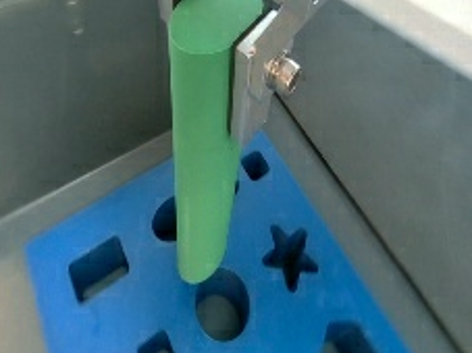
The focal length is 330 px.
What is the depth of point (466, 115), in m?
0.29
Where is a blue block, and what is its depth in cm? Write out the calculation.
Location: (100, 343)
Edges: (49, 352), (356, 276)
Apparent size = sqrt((356 - 49)^2 + (352 - 276)^2) = 316 px
Actual size ≈ 23.9 cm
Depth = focal length * actual size / apparent size = 330 * 23.9 / 316 = 25.0 cm
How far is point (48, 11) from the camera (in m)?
0.27
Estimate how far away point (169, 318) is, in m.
0.24
